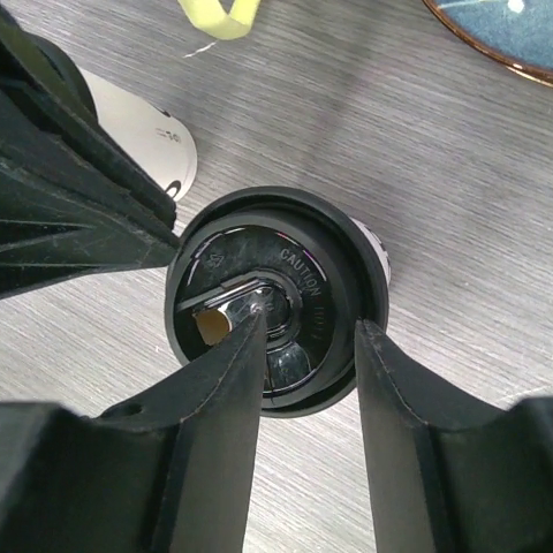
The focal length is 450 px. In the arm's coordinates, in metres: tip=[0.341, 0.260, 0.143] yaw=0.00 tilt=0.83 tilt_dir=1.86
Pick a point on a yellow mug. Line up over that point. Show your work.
Yellow mug: pixel (220, 25)
Spot straight below the gripper: (312, 327)
Gap right in the image ≈ -0.052 m
Gap up in the image ≈ 0.119 m
Image right, in the arm's axes = (cos(yaw), sin(yaw)) = (cos(0.00), sin(0.00)) = (1.000, 0.000)
Image up, in the arm's axes = (-sin(yaw), cos(yaw)) = (0.000, 1.000)
Move = gap right × image right + gap up × image up = -0.052 × (1.000, 0.000) + 0.119 × (0.000, 1.000) = (-0.052, 0.119) m
Target = tip + move = (0.341, 0.260) + (-0.052, 0.119) = (0.289, 0.379) m
Length of the move = √((-0.052)² + 0.119²) = 0.130 m
Lined up already (within 0.02 m)? 0.130 ≥ 0.02, so no
